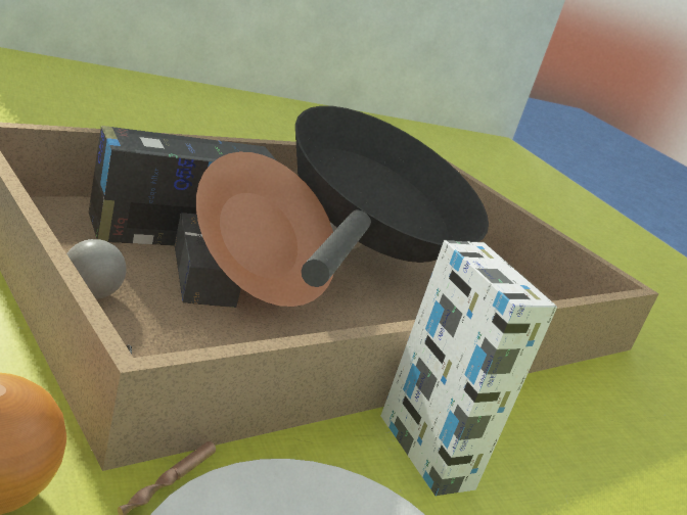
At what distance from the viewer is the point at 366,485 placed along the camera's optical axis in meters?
0.495

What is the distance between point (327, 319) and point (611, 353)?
331mm

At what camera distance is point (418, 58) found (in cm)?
148.3

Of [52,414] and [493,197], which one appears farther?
[493,197]

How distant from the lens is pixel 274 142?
2.989 ft

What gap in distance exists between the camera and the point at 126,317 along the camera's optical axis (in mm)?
626

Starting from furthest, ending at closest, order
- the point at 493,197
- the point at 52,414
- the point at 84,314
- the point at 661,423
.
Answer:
the point at 493,197 → the point at 661,423 → the point at 84,314 → the point at 52,414

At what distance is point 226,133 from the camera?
1135 mm

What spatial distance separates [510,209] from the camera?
95.3cm

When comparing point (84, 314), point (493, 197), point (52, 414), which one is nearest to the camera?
point (52, 414)

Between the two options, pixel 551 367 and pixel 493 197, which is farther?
pixel 493 197

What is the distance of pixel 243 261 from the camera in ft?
2.199

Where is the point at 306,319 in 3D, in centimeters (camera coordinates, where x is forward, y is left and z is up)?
(70.1, 3.4, -5.7)

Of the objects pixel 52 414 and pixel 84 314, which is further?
pixel 84 314

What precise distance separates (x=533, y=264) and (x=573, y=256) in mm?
60

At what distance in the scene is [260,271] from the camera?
678 mm

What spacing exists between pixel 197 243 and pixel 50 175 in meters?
0.192

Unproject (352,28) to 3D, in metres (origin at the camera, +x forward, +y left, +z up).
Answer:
(1.402, -0.016, 0.428)

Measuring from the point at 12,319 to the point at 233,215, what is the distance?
0.200 metres

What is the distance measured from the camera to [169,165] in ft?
2.350

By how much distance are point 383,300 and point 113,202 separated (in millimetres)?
280

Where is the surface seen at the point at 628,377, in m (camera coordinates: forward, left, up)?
(0.777, -0.299, -0.126)

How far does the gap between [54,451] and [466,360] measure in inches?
10.18
